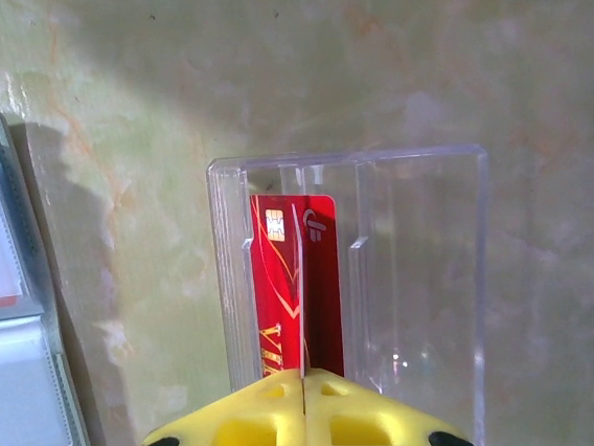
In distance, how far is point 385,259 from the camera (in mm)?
175

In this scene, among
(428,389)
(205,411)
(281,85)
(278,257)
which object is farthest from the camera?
(428,389)

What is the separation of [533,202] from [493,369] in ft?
0.255

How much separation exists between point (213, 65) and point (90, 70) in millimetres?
48

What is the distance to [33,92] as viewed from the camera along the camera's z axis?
159mm

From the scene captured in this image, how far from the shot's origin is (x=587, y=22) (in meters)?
0.163

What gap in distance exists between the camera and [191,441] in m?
0.062

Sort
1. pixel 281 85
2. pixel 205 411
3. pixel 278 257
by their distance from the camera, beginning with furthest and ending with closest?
pixel 281 85
pixel 278 257
pixel 205 411

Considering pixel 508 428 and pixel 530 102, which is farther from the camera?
pixel 508 428

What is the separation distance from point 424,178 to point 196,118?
97mm

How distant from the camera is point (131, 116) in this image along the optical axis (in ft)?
0.532

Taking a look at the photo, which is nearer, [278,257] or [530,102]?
[278,257]

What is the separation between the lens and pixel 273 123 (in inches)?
6.49

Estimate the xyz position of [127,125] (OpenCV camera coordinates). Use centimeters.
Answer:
(-6.8, -3.9, 16.3)

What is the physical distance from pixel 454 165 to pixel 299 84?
72mm

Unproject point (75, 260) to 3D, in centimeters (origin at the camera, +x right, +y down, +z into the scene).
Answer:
(-9.3, 1.6, 17.0)

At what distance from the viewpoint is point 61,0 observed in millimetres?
155

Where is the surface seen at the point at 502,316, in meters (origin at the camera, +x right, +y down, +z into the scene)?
(0.093, 0.042, 0.182)

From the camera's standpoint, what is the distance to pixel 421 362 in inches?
7.24

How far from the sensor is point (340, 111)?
0.542 feet

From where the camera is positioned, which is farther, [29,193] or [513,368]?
[513,368]

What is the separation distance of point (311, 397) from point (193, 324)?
113 mm

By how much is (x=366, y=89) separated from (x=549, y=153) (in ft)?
0.271
